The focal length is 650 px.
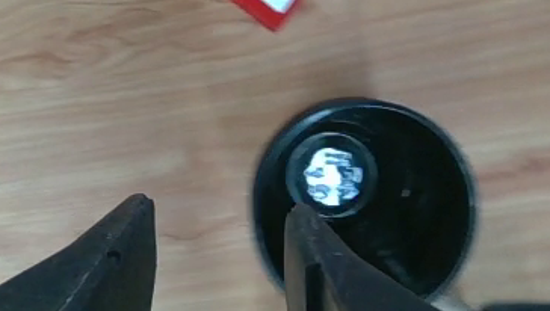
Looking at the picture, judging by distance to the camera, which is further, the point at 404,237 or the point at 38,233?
the point at 38,233

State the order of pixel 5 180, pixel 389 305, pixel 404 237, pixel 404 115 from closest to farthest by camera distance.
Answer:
pixel 389 305
pixel 404 115
pixel 404 237
pixel 5 180

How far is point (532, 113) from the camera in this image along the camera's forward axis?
379 mm

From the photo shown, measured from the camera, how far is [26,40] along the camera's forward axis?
0.359 meters

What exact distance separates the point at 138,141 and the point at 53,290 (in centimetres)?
28.6

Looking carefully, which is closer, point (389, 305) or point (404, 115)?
point (389, 305)

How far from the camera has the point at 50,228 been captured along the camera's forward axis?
0.375 metres

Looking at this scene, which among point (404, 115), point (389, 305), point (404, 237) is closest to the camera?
point (389, 305)

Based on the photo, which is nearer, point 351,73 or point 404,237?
point 404,237

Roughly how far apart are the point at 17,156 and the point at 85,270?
11.66 inches

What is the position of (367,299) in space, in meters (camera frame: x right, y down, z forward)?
(0.012, 0.019, 0.089)

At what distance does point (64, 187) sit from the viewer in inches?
14.63

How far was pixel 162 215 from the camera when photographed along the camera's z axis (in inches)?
14.83

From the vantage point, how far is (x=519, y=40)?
0.373 meters

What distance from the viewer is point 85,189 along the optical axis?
37.2 centimetres

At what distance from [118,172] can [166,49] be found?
0.077 meters

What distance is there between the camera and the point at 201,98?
1.209 feet

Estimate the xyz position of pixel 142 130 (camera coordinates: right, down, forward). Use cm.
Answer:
(-7.6, -1.4, 36.9)

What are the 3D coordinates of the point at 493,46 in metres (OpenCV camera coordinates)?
(0.123, -0.062, 0.372)

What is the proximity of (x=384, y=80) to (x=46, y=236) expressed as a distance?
0.216 m

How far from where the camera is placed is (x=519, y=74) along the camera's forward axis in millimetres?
375

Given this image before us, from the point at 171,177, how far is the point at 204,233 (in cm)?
3.8

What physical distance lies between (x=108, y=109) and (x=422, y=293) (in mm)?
203
